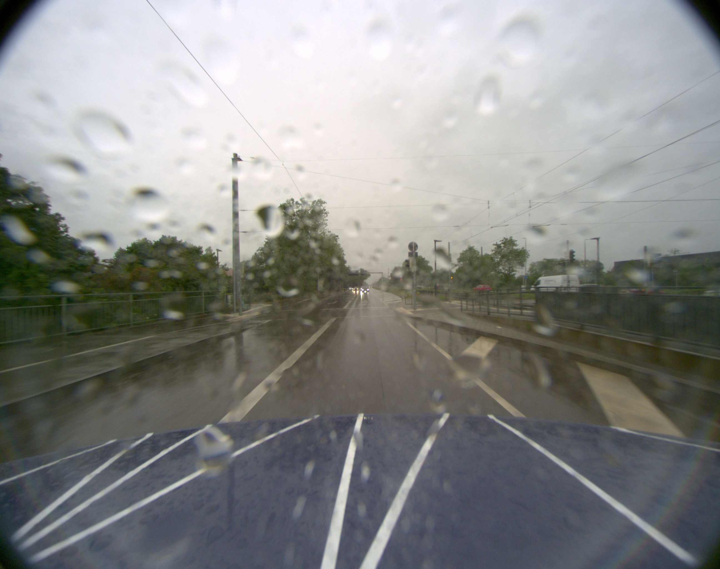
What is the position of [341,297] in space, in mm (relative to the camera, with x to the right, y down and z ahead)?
(-6339, 3360, 79929)

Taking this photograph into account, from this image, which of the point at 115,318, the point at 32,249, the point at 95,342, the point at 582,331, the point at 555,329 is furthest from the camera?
the point at 32,249

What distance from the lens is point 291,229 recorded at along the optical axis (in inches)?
1245

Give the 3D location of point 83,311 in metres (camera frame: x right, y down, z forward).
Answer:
(-9.13, 0.79, 8.32)

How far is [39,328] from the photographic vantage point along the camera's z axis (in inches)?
296

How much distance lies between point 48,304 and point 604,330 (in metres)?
14.3

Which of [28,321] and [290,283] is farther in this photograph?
[290,283]

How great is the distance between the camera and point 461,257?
7515 centimetres

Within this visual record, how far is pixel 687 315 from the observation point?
148 inches

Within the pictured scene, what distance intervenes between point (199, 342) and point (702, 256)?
121m

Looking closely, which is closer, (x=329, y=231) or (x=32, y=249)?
(x=32, y=249)

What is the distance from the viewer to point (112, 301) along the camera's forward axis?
10640 mm

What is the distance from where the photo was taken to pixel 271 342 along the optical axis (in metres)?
8.08

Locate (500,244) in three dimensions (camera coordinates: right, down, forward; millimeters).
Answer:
(29481, -9099, 53688)

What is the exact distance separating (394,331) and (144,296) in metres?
10.3

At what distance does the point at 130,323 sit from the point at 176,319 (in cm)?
292

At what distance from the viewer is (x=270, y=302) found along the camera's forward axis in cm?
2438

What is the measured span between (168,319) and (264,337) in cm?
637

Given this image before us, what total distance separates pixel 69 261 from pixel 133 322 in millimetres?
6198

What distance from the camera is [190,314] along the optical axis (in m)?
14.6

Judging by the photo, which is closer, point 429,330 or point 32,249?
point 429,330

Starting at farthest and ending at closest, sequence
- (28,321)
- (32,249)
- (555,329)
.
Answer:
(32,249) > (28,321) > (555,329)

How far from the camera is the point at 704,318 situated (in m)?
3.61
